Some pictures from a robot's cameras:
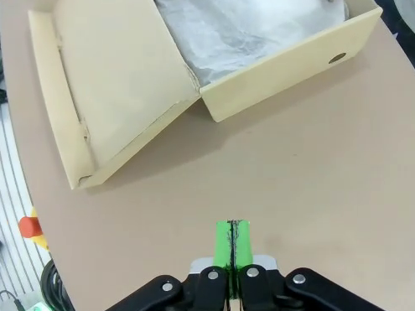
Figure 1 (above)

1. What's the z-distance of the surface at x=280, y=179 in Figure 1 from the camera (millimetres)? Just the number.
363
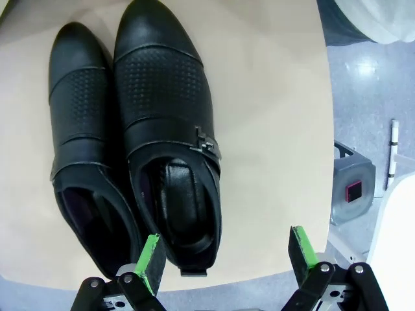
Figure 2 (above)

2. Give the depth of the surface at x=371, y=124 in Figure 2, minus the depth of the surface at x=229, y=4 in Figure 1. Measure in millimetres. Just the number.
881
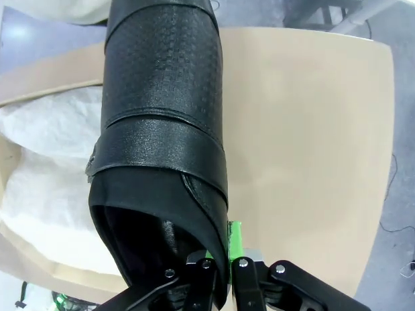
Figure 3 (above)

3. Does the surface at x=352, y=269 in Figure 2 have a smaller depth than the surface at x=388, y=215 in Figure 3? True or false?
True
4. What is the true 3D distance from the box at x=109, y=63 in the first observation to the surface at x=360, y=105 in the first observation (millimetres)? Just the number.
322
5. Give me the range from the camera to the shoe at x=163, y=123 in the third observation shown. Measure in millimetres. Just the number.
99
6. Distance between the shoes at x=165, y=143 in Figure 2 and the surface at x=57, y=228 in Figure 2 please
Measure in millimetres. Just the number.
237
